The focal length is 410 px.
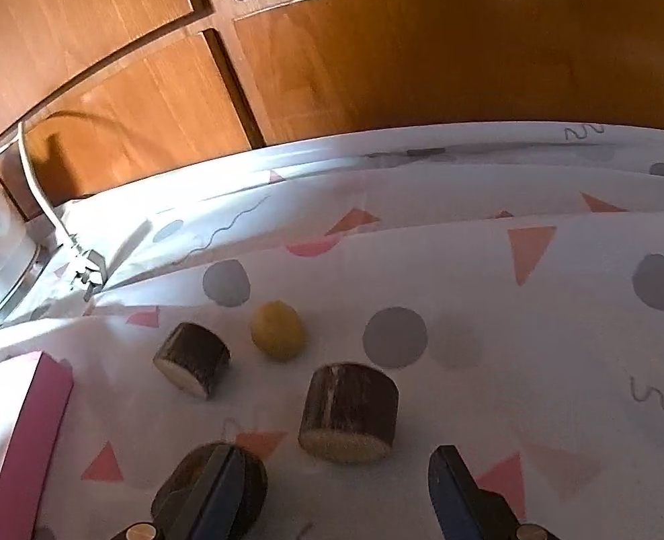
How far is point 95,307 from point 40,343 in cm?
5.5

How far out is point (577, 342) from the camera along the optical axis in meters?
0.157

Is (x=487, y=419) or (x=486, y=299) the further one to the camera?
(x=486, y=299)

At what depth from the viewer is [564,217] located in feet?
0.596

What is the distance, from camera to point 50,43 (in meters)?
0.294

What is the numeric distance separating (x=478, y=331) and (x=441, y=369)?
0.025 metres

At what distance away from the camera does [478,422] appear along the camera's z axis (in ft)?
0.481

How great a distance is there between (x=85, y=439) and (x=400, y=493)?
16.9 centimetres

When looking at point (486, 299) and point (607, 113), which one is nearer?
point (486, 299)

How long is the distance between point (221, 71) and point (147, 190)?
5.06 inches

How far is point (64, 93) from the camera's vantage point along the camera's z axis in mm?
334

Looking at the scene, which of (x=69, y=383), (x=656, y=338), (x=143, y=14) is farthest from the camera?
(x=143, y=14)

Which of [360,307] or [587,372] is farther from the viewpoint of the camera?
[360,307]

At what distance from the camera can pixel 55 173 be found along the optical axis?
15.84 inches

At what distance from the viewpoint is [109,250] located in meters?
0.351

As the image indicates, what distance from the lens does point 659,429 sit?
117 mm

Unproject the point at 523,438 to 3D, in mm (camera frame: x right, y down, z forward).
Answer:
(74, 61, 136)

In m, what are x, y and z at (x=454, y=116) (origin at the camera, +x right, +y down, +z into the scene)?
(0.095, -0.124, 0.301)

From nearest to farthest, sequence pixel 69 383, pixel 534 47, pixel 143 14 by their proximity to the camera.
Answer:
pixel 69 383
pixel 534 47
pixel 143 14

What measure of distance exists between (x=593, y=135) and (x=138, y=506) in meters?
0.368

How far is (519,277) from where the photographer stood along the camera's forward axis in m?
0.183

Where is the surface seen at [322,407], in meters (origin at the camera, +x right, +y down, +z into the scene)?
(-0.003, 0.047, 0.137)

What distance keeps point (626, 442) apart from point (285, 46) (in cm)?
33.1
